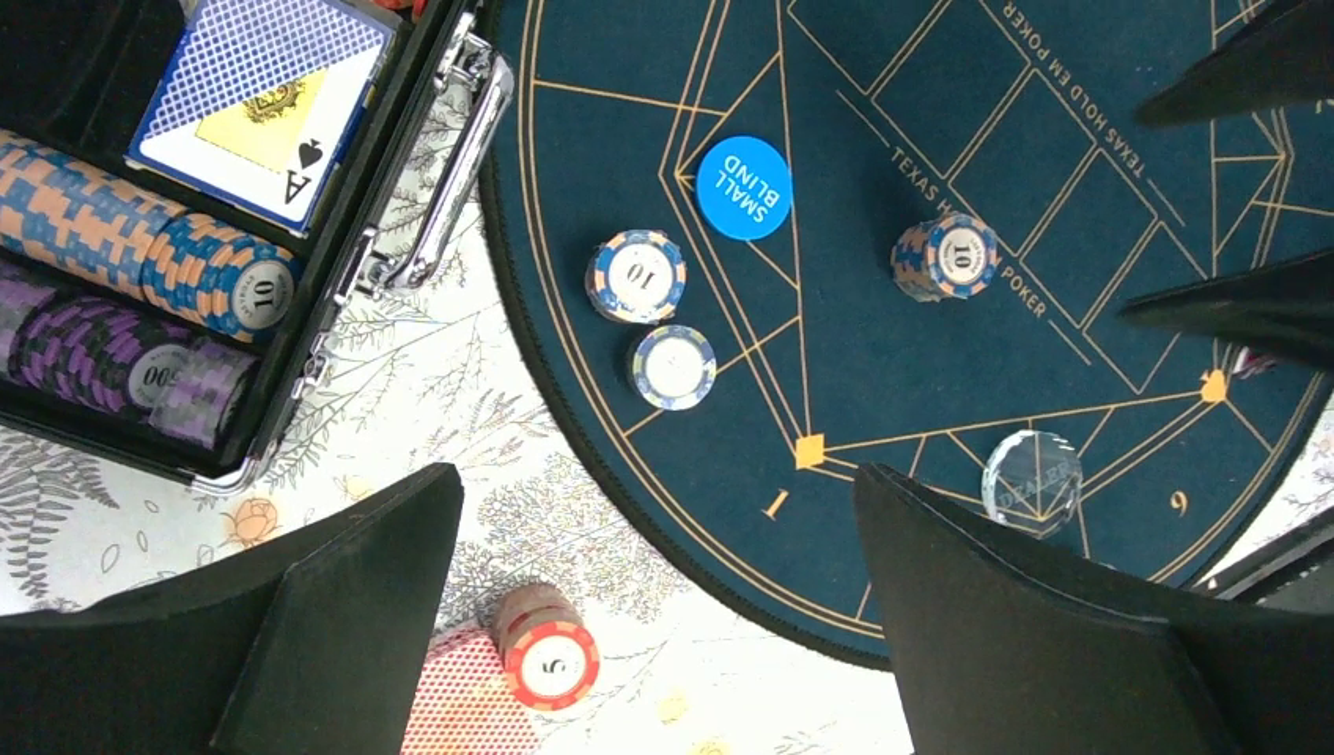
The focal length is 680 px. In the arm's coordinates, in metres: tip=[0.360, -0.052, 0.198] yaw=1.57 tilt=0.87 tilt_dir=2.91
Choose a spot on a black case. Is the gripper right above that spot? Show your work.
Black case: pixel (85, 47)
Going straight down, the gripper lands at: (565, 410)
Offset right in the image ≈ -0.181 m
Offset up in the image ≈ 0.141 m
Image right, in the arm's axes = (cos(yaw), sin(yaw)) = (cos(1.57), sin(1.57)) = (0.001, 1.000)
Image up, in the arm's axes = (-sin(yaw), cos(yaw)) = (-1.000, 0.001)
Move = offset right × image right + offset up × image up = -0.181 × (0.001, 1.000) + 0.141 × (-1.000, 0.001) = (-0.141, -0.181) m
Goal = tip + move = (0.360, -0.052) + (-0.141, -0.181) = (0.219, -0.233) m
Distance to move = √((-0.141)² + (-0.181)²) = 0.229 m
Lined up (within 0.02 m)? 0.229 ≥ 0.02, so no
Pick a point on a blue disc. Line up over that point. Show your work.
Blue disc: pixel (743, 181)
Going straight down, the gripper lands at: (565, 410)
Offset right in the image ≈ 0.086 m
Offset up in the image ≈ 0.112 m
Image right, in the arm's axes = (cos(yaw), sin(yaw)) = (cos(1.57), sin(1.57)) = (0.001, 1.000)
Image up, in the arm's axes = (-sin(yaw), cos(yaw)) = (-1.000, 0.001)
Move = offset right × image right + offset up × image up = 0.086 × (0.001, 1.000) + 0.112 × (-1.000, 0.001) = (-0.112, 0.086) m
Goal = tip + move = (0.360, -0.052) + (-0.112, 0.086) = (0.248, 0.034) m
Distance to move = √((-0.112)² + 0.086²) = 0.141 m
Lined up before the move (within 0.02 m)? 0.141 ≥ 0.02, so no
